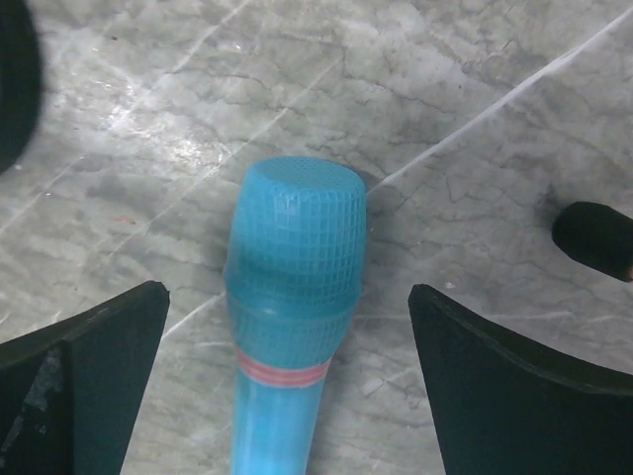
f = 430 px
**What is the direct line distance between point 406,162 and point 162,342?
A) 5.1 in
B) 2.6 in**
A

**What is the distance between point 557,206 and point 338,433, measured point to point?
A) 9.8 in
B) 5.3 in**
B

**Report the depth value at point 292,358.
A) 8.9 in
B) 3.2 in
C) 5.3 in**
C

